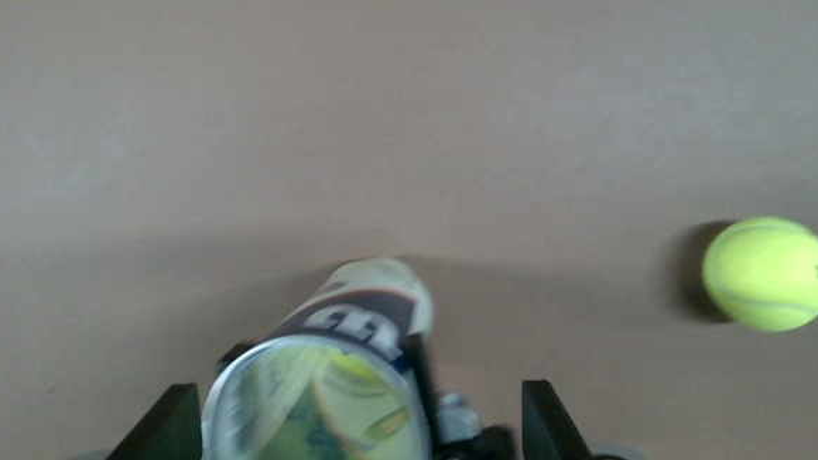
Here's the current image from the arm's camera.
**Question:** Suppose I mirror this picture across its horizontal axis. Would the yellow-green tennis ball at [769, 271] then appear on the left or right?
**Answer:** right

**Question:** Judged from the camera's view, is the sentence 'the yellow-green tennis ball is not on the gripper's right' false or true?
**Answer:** false

